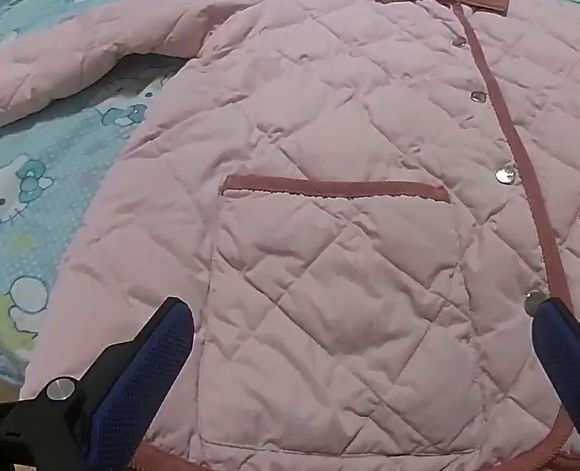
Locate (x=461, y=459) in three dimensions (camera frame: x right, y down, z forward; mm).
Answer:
(84, 122, 185)

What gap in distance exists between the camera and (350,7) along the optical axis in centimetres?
41.1

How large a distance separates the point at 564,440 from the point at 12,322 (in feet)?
1.198

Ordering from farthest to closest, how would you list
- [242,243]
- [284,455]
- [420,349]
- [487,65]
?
1. [487,65]
2. [242,243]
3. [420,349]
4. [284,455]

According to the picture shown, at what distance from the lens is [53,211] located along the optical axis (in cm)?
30.5

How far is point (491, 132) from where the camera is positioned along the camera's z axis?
30.9cm

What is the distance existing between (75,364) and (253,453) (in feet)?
0.331

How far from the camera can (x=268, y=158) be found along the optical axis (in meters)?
0.288

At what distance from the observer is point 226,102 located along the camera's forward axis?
1.089 feet

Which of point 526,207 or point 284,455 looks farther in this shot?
point 526,207

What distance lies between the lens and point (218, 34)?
0.379 m

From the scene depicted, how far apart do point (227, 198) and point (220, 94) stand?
115mm

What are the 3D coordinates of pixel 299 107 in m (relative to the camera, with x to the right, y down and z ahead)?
(0.006, -0.102, 0.321)

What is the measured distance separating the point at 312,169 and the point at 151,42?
0.227m

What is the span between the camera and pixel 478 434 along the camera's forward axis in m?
0.188

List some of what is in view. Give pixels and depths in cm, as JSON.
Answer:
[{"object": "pink quilted jacket", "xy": [361, 165], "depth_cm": 28.2}]

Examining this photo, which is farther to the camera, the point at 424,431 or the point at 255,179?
the point at 255,179

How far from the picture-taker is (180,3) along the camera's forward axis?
392 mm
